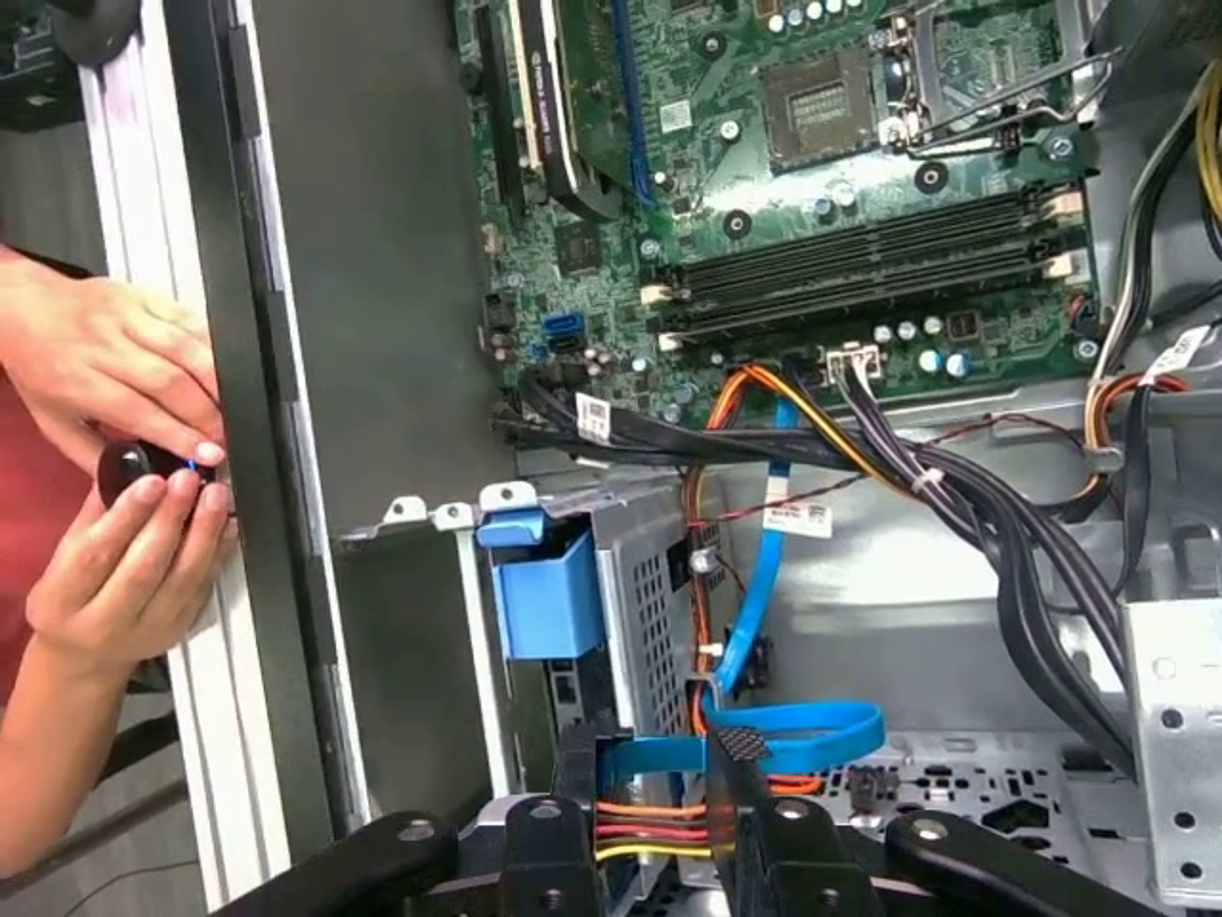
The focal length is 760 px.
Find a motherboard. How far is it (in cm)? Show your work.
Pixel: (816, 186)
Edge pixels: (482, 213), (1085, 213)
Size in the image = 1085 - 482 = 603 px
Actual size ≈ 24.7 cm
Depth = focal length · actual size / size in the image = 760 · 24.7 / 603 = 31.1 cm
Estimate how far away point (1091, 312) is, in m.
0.26
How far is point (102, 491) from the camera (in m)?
0.42
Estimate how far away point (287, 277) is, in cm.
21.5
